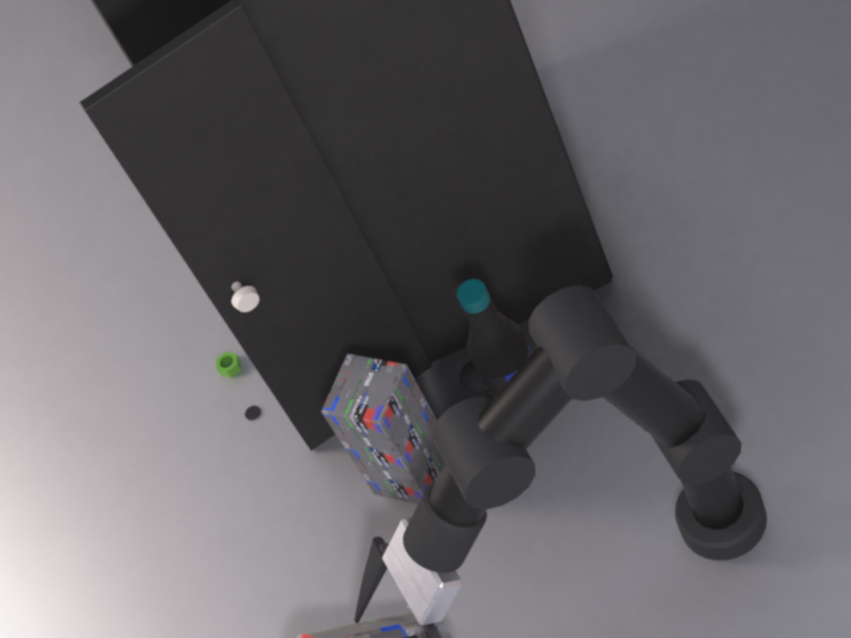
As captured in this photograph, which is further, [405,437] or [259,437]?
[259,437]

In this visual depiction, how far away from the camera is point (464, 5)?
6.080ft

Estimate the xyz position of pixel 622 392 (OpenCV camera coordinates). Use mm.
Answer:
(173, 64, 1741)

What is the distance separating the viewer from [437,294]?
2.157m

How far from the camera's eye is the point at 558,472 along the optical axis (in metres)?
2.114

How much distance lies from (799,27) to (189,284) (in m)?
0.797

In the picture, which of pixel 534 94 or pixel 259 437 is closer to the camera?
pixel 534 94

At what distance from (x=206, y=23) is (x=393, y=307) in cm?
47.7

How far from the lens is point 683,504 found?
6.590ft

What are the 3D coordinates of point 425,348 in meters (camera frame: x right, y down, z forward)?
(0.001, 0.033, 2.221)

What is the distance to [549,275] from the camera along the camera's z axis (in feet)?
7.184

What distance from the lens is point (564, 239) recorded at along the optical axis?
7.060 ft

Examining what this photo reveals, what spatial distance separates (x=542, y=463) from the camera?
6.974ft

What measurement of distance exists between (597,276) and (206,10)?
52.5 cm

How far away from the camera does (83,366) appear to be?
2.390 m

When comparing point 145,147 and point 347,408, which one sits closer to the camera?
point 145,147

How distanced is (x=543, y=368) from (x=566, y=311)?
5.2 cm
